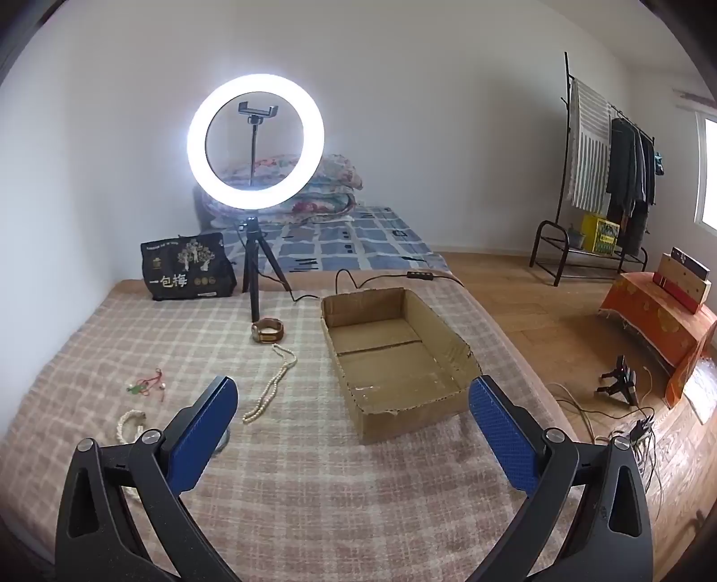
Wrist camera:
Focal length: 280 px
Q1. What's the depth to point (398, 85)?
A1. around 133 cm

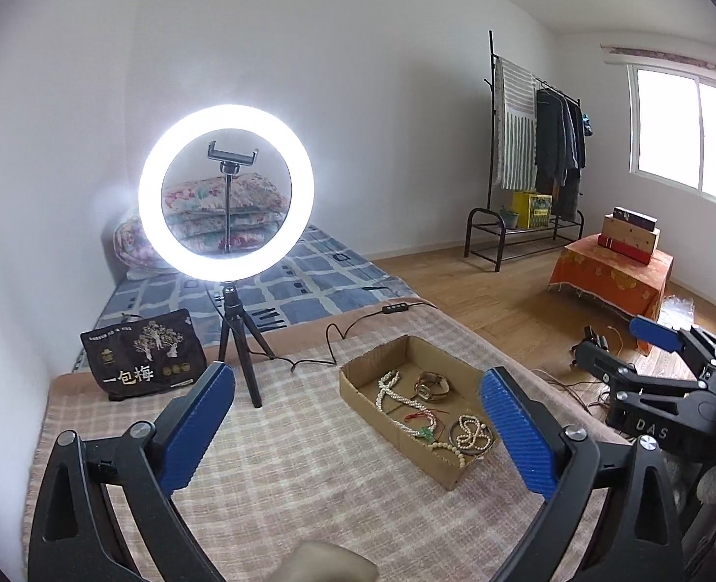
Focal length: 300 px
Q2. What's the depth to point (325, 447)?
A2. around 40 cm

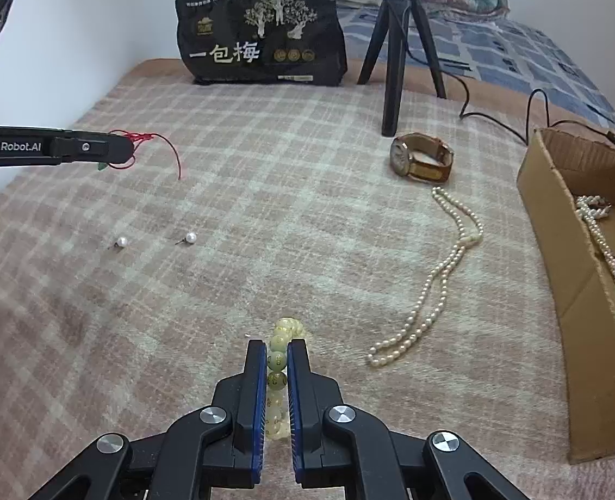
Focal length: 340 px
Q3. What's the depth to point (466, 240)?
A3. around 23 cm

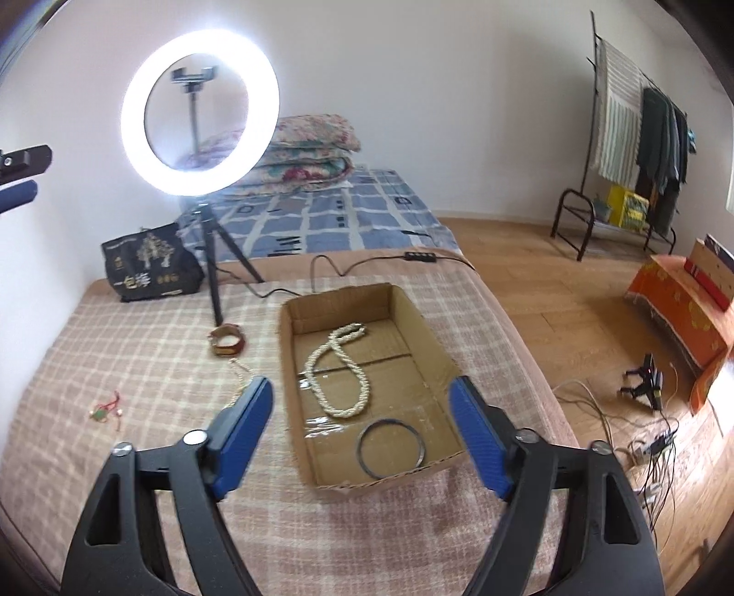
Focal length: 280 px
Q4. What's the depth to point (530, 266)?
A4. around 125 cm

